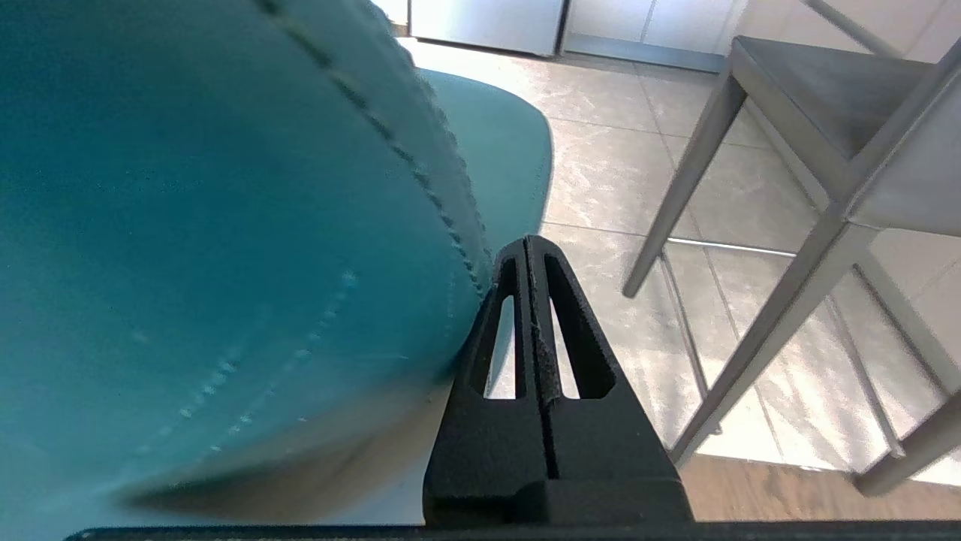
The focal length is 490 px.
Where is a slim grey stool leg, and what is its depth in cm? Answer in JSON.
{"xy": [725, 102], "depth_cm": 82.8}
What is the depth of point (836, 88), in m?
0.645
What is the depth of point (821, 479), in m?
0.881
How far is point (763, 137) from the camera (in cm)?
185.3
